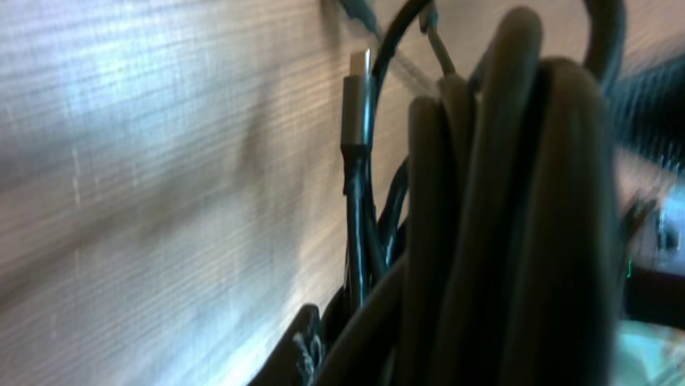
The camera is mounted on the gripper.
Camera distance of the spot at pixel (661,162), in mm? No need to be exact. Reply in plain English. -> The spot at pixel (661,162) sits 147 millimeters from the camera.
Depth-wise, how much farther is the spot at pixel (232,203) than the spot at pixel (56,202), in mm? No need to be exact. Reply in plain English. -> In this image, the spot at pixel (232,203) is behind the spot at pixel (56,202) by roughly 37 millimeters.
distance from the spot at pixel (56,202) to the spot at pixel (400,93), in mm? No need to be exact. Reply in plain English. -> Measured in 3D, the distance from the spot at pixel (56,202) to the spot at pixel (400,93) is 178 millimeters.
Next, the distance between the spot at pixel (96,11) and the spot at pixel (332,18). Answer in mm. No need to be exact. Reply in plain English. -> The spot at pixel (332,18) lies at a distance from the spot at pixel (96,11) of about 108 millimeters.
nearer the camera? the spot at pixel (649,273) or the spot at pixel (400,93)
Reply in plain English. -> In the comparison between the spot at pixel (649,273) and the spot at pixel (400,93), the closer to the camera is the spot at pixel (400,93).
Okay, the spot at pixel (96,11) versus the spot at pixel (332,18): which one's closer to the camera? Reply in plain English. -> Of the spot at pixel (332,18) and the spot at pixel (96,11), the one nearer the lens is the spot at pixel (96,11).
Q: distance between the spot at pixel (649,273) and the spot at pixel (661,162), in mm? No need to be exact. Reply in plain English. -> From the spot at pixel (649,273) to the spot at pixel (661,162) it is 268 millimeters.
